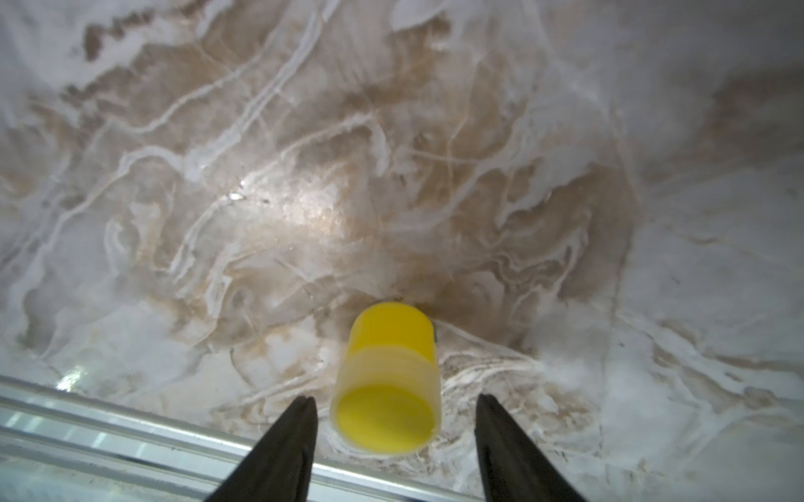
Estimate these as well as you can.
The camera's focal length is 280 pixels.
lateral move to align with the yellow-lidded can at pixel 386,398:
left 0.3 cm
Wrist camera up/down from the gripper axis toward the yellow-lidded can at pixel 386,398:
up
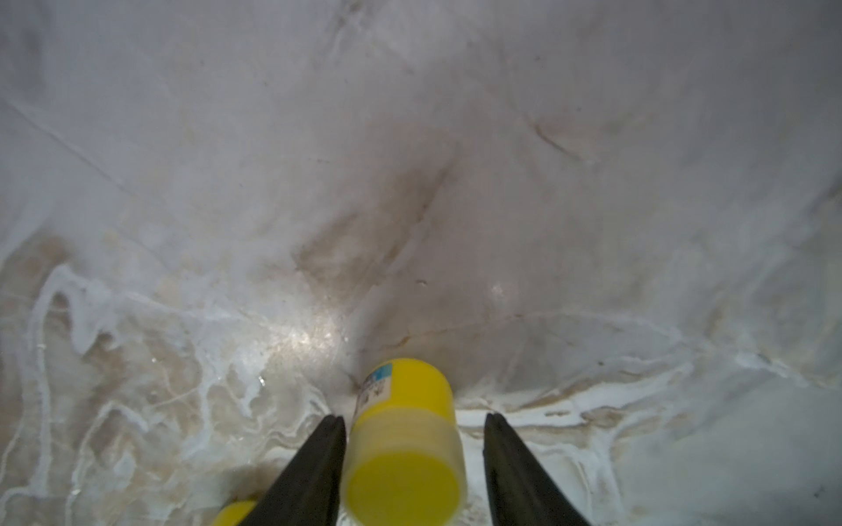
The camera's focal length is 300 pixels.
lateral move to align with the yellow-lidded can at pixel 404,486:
left 0.3 cm
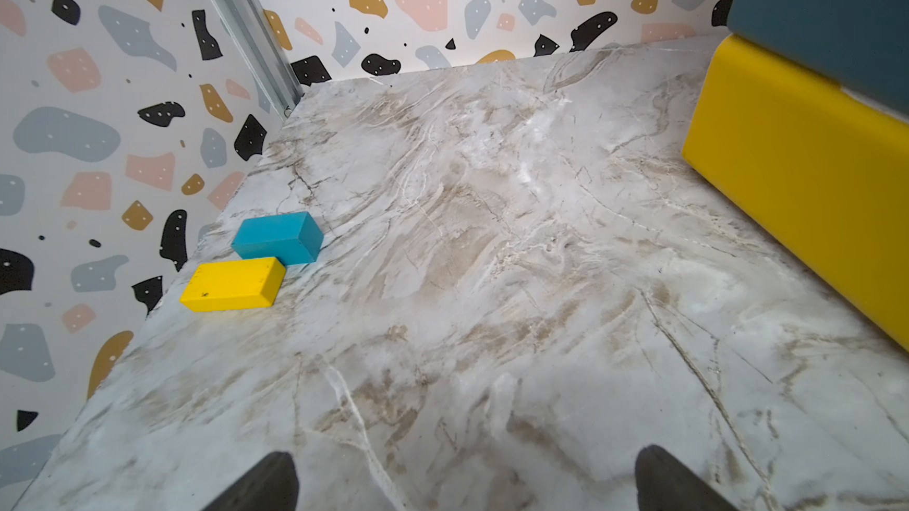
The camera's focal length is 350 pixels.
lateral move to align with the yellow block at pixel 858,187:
right 16.1 cm
